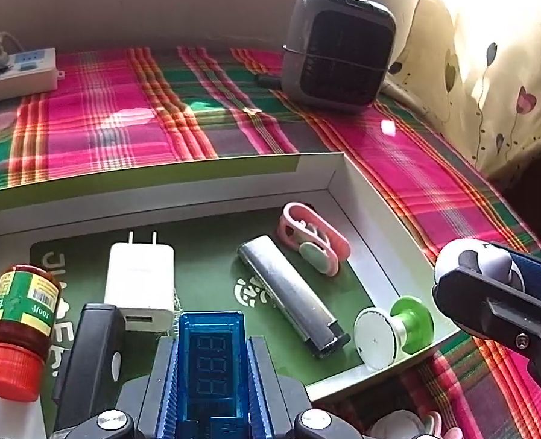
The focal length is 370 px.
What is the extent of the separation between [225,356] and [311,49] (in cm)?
32.4

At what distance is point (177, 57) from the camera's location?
42.7 cm

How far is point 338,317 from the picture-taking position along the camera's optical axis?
0.201 m

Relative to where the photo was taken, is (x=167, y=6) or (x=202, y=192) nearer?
(x=202, y=192)

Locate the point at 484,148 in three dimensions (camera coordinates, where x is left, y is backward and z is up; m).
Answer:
(-0.358, -0.538, 0.123)

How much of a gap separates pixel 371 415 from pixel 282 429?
117 millimetres

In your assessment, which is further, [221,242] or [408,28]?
[408,28]

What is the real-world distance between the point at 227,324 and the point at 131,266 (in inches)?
2.80

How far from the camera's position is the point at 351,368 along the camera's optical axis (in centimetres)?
18.0

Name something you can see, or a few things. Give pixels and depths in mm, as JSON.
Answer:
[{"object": "red-capped bottle", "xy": [20, 325], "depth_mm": 117}, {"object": "shallow box", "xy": [161, 184], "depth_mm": 209}, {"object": "silver bar", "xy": [291, 292], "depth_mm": 191}, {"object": "grey fan heater", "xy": [336, 45], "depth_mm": 347}, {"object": "white charger", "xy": [140, 286], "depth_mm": 159}, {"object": "black block", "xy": [92, 356], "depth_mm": 123}]

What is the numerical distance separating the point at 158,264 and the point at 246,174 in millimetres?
89

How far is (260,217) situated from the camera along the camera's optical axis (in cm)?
24.1

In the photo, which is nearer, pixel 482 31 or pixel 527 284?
pixel 527 284

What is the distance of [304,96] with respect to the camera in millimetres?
381

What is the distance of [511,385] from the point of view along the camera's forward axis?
0.199 meters

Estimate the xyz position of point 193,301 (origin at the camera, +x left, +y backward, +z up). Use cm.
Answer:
(3.9, -18.4, -4.2)

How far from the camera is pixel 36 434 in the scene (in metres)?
0.112

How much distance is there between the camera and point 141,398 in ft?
0.261
